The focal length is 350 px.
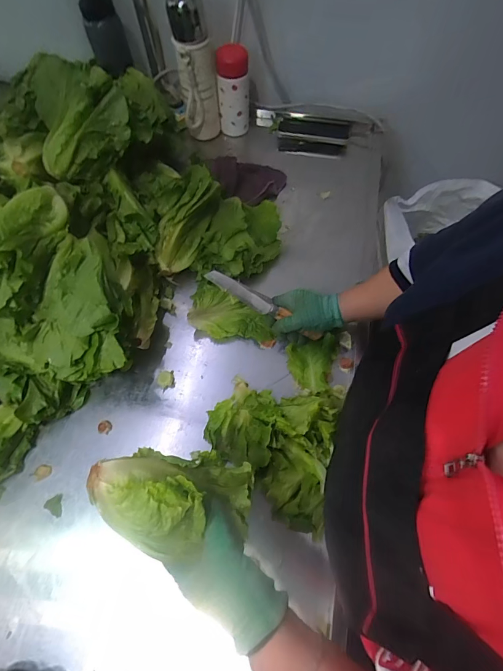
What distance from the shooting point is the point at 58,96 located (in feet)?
1.76

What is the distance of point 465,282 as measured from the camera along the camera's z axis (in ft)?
0.90

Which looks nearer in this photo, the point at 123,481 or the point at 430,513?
the point at 430,513

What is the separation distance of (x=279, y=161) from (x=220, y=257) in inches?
15.05

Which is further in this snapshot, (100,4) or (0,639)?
(100,4)

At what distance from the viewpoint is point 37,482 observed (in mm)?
506

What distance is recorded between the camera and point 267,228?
2.139 feet

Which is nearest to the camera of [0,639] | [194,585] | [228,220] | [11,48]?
[194,585]

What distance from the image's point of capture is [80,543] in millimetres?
481

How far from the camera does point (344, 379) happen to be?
561mm

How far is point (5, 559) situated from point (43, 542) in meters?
0.05

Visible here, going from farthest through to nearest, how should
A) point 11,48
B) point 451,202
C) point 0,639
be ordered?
point 11,48 → point 451,202 → point 0,639

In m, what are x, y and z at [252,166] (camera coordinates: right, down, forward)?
(0.002, -0.355, 0.746)

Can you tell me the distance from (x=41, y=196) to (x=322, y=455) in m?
0.51

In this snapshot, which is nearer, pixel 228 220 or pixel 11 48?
pixel 228 220

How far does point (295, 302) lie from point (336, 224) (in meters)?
0.29

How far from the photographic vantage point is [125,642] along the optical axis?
44.0cm

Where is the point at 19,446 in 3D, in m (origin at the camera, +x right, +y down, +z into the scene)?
(-0.335, 0.160, 0.511)

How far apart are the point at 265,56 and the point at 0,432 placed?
0.94 metres

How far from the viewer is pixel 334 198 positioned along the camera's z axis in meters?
0.74

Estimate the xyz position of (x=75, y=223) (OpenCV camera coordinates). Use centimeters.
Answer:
(-26.7, -16.9, 53.8)

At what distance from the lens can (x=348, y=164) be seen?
33.70 inches

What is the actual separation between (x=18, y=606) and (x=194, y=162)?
2.255ft
